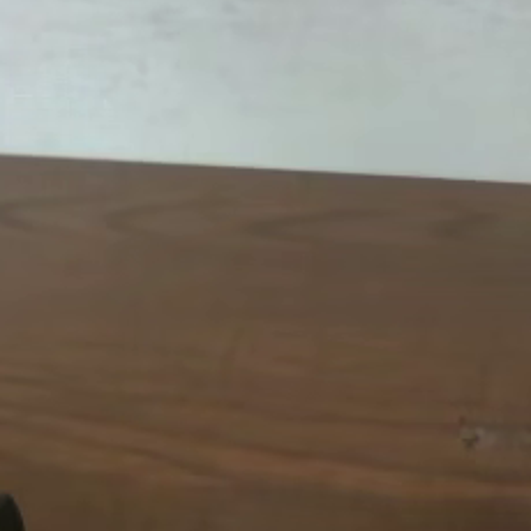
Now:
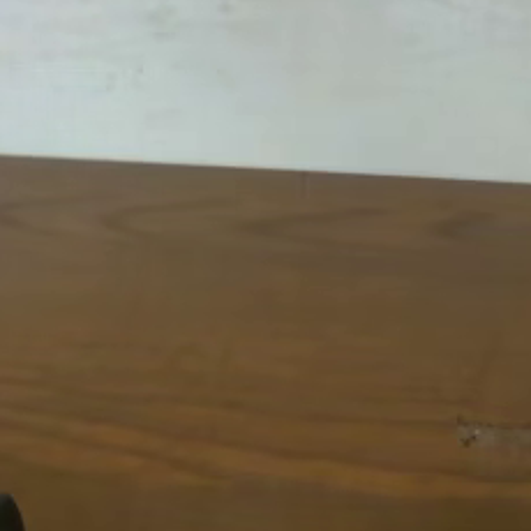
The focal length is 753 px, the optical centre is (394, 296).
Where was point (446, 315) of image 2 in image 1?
[449, 315]
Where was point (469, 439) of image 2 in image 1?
[472, 440]
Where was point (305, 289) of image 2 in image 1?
[308, 289]
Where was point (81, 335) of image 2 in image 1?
[84, 335]
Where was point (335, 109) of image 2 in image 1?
[338, 109]
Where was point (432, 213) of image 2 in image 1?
[435, 213]
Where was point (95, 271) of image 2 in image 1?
[98, 270]
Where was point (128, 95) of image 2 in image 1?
[130, 95]
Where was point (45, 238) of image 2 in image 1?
[47, 238]
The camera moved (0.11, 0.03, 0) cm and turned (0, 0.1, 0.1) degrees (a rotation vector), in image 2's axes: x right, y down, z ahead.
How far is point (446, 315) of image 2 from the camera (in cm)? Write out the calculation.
In image 1: (449, 315)
Lens distortion: small
With the camera's turn undone = (449, 315) rotated by (0, -0.1, -0.1) degrees = (448, 315)
Parallax in x = 448 - 446 = 2 px, too small to triangulate
Estimated depth ≈ 44.7 cm
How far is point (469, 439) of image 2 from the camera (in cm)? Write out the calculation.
In image 1: (472, 440)
Lens distortion: small
With the camera's turn undone = (472, 440) rotated by (0, -0.1, -0.1) degrees = (471, 440)
Parallax in x = 471 - 469 = 2 px, too small to triangulate
Estimated depth ≈ 35.5 cm
